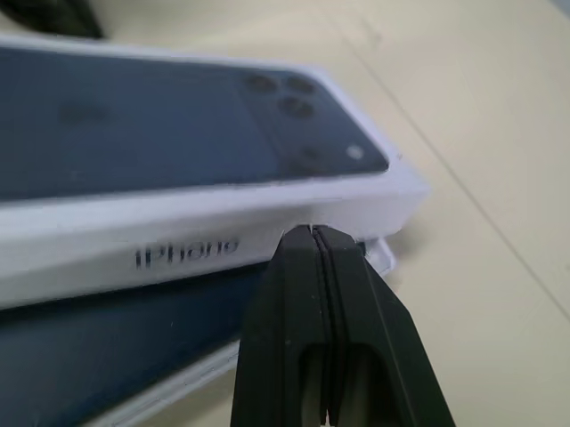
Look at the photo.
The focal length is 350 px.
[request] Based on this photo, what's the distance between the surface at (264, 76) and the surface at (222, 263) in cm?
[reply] 10.0 cm.
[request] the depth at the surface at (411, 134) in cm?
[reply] 25.5 cm.
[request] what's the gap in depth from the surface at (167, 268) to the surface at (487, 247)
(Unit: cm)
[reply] 10.7 cm.
